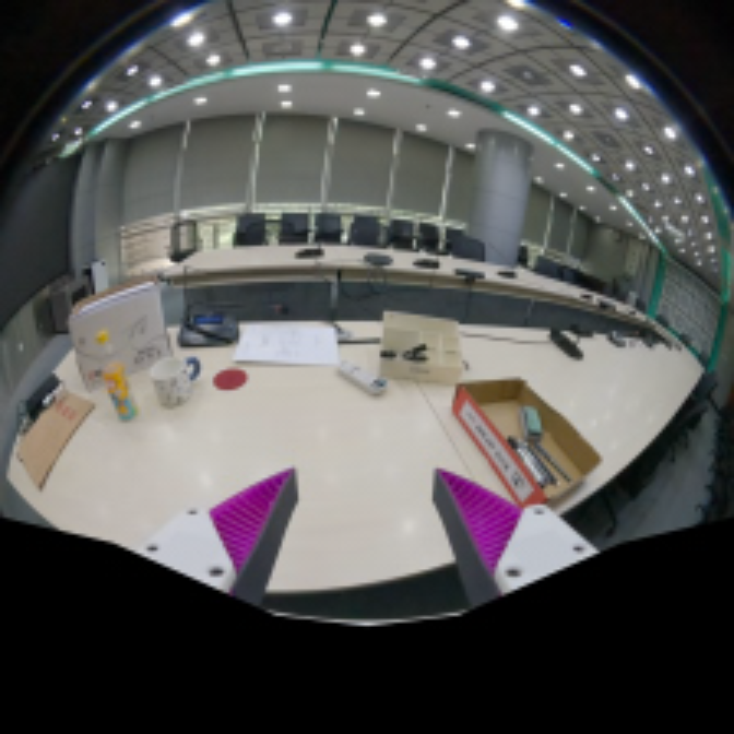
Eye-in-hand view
[request] Quick one: depth of the small open cardboard box seen at (421, 345)?
[reply] Seen from the camera, the small open cardboard box seen at (421, 345) lies at a depth of 68 centimeters.
[request] Quick one: depth of the white cup seen at (178, 381)?
[reply] Seen from the camera, the white cup seen at (178, 381) lies at a depth of 53 centimeters.
[request] Quick one: depth of the larger open box seen at (525, 440)?
[reply] Seen from the camera, the larger open box seen at (525, 440) lies at a depth of 56 centimeters.
[request] Quick one: depth of pixel (499, 388)?
[reply] Seen from the camera, pixel (499, 388) lies at a depth of 67 centimeters.
[request] Quick one: depth of pixel (237, 198)?
[reply] Seen from the camera, pixel (237, 198) lies at a depth of 403 centimeters.
[request] Quick one: depth of the long cream table seen at (329, 460)?
[reply] Seen from the camera, the long cream table seen at (329, 460) lies at a depth of 49 centimeters.
[request] Pixel (303, 155) — depth?
[reply] The camera's distance to pixel (303, 155) comes out to 404 centimeters.
